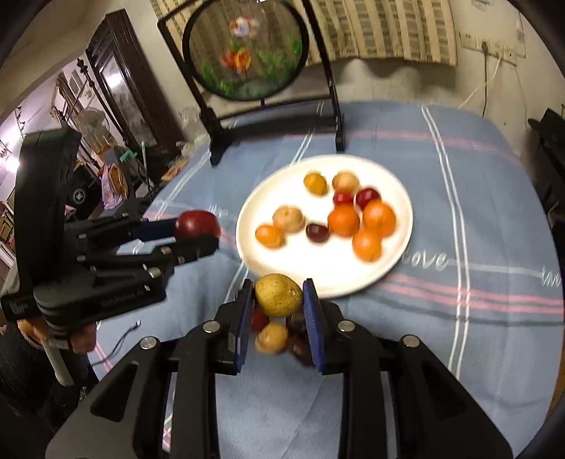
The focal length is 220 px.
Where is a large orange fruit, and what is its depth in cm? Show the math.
Position in the image: (342, 219)
Edges: (327, 220), (359, 220)
Apparent size = 359 − 327 = 32 px
Real size ≈ 4.2 cm
Depth = focal length × real size / apparent size = 220 × 4.2 / 32 = 28.9 cm
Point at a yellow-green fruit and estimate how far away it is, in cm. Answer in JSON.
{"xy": [277, 293], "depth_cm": 11.0}
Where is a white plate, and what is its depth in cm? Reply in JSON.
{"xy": [338, 273], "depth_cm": 26.2}
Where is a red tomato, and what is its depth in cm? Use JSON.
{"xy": [193, 224], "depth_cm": 16.4}
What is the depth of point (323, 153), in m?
0.442
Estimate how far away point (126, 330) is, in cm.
30.7
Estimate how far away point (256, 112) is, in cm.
47.5
